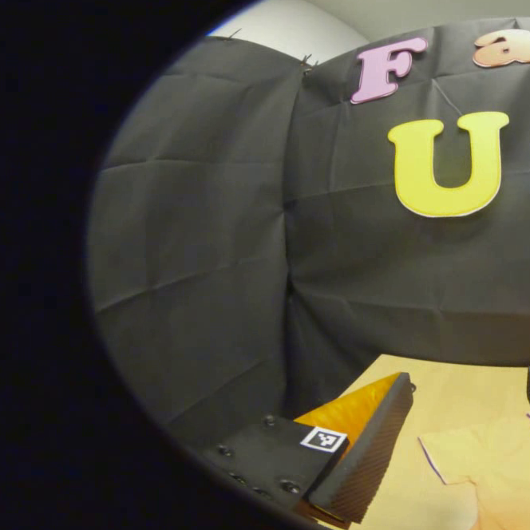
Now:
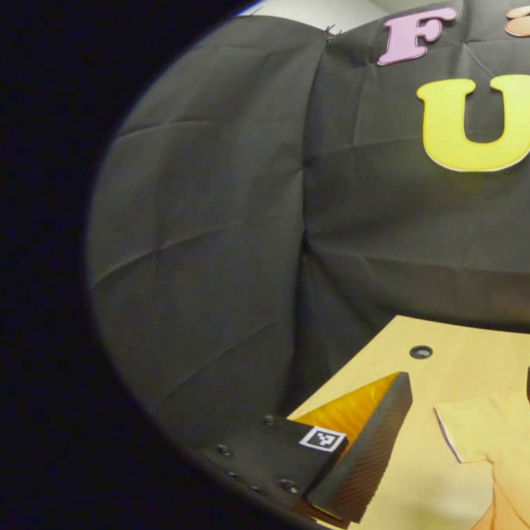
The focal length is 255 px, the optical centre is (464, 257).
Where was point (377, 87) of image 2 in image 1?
[351, 128]
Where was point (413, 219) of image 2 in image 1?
[390, 263]
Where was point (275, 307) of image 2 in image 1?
[266, 347]
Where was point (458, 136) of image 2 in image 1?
[428, 181]
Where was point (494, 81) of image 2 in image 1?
[461, 121]
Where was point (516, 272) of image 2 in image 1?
[491, 311]
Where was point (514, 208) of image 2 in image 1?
[485, 250]
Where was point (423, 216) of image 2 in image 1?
[399, 261]
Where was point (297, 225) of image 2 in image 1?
[281, 267]
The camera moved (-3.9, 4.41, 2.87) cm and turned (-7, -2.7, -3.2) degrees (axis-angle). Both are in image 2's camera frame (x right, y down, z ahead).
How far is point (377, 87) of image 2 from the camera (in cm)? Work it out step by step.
Same point in image 1: (351, 128)
Lens distortion: too large to triangulate
Depth ≈ 70.8 cm
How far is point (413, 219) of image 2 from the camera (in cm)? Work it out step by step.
Same point in image 1: (390, 263)
Lens distortion: too large to triangulate
Depth ≈ 73.4 cm
